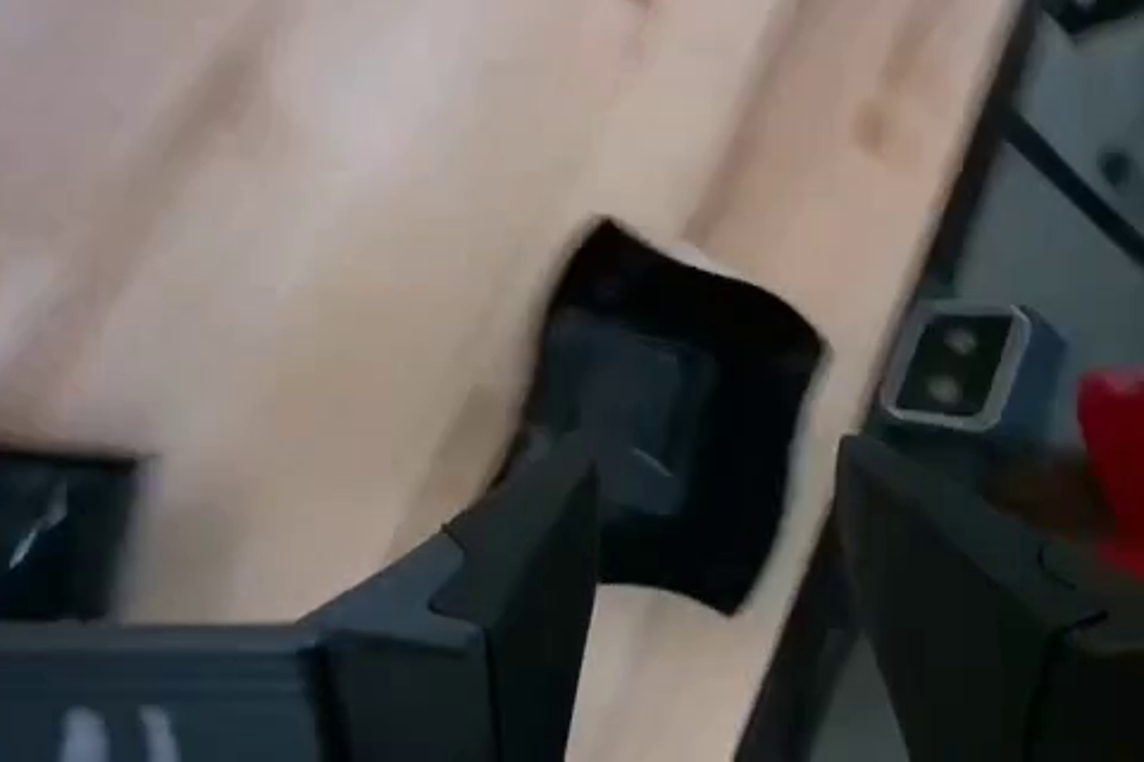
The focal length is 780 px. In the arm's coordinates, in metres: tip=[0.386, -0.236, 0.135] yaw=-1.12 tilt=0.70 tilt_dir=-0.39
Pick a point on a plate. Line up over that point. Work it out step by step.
Plate: at (670, 417)
Where the gripper would land: (464, 446)
Offset right in the image: about 0.060 m
Offset up in the image: about 0.007 m
Image right, in the arm's axes = (cos(yaw), sin(yaw)) = (cos(-1.12), sin(-1.12)) = (0.436, -0.900)
Image up, in the arm's axes = (-sin(yaw), cos(yaw)) = (0.900, 0.436)
Move = offset right * image right + offset up * image up = 0.060 * (0.436, -0.900) + 0.007 * (0.900, 0.436) = (0.032, -0.051) m
New position = tip + move = (0.386, -0.236) + (0.032, -0.051) = (0.418, -0.287) m
Length of the move = sqrt(0.032^2 + (-0.051)^2) = 0.060 m
Already lined up (within 0.02 m)? 0.060 >= 0.02, so no
